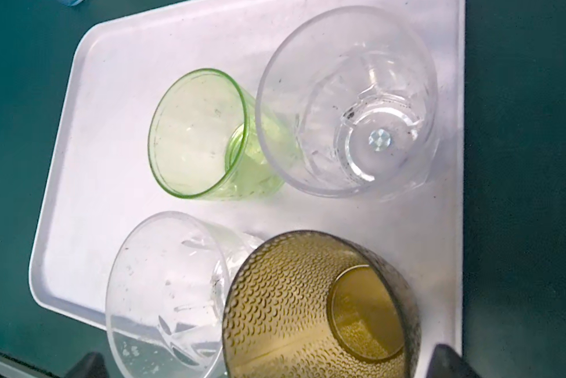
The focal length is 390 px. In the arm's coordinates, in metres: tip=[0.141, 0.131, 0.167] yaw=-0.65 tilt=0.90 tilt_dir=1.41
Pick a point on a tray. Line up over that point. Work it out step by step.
Tray: pixel (226, 30)
Going straight down, the gripper lands at: (391, 312)
Error right in the image ≈ -0.119 m
Error up in the image ≈ 0.210 m
Image right, in the arm's axes = (cos(yaw), sin(yaw)) = (cos(-0.65), sin(-0.65)) = (0.796, -0.605)
Image up, in the arm's axes = (-sin(yaw), cos(yaw)) = (0.605, 0.796)
Move = error right × image right + error up × image up = -0.119 × (0.796, -0.605) + 0.210 × (0.605, 0.796) = (0.032, 0.239) m
Goal = tip + move = (0.141, 0.131) + (0.032, 0.239) = (0.173, 0.370) m
Distance to move = √(0.032² + 0.239²) = 0.241 m
Lined up to begin with (within 0.02 m)? 0.241 ≥ 0.02, so no
